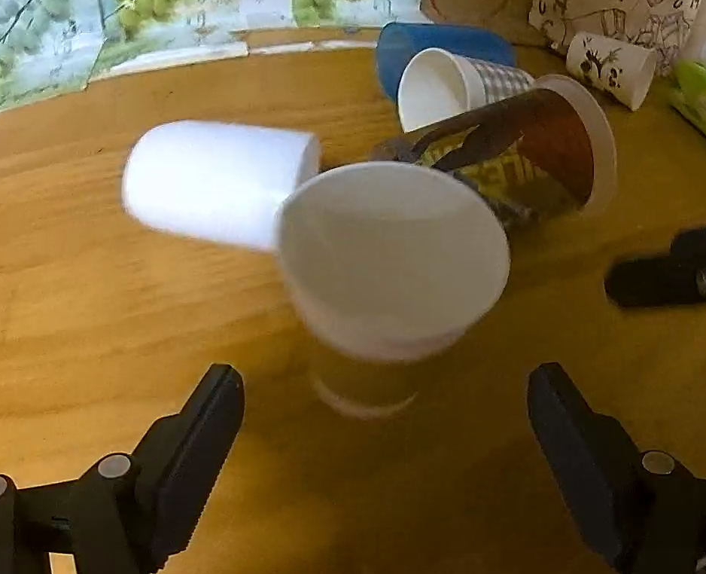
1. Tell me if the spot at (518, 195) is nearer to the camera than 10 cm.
no
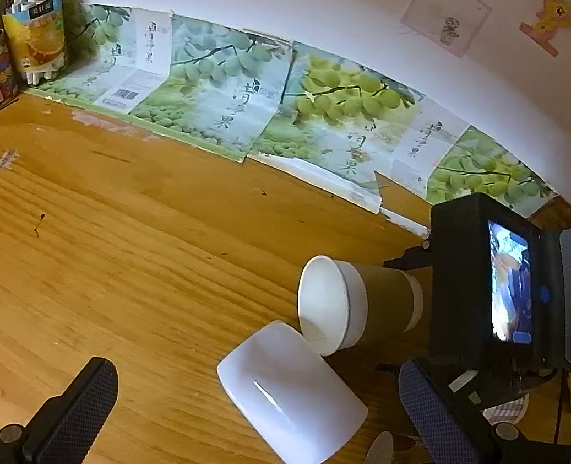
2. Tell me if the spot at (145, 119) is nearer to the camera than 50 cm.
yes
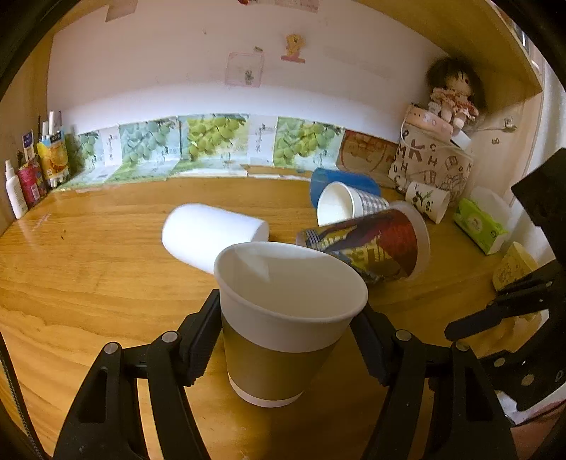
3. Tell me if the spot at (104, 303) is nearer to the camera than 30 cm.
yes
